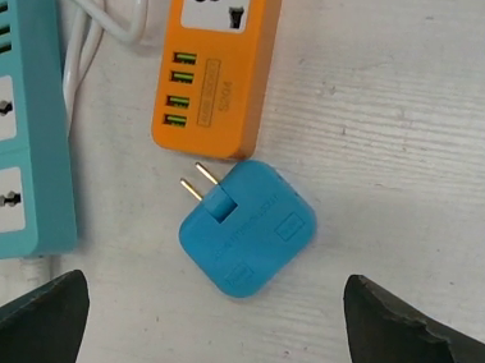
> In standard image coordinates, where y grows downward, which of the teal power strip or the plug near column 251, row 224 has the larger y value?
the plug
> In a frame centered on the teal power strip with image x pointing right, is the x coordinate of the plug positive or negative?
positive
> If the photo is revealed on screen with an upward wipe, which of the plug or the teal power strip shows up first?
the plug
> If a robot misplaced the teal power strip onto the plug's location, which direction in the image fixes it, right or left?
left
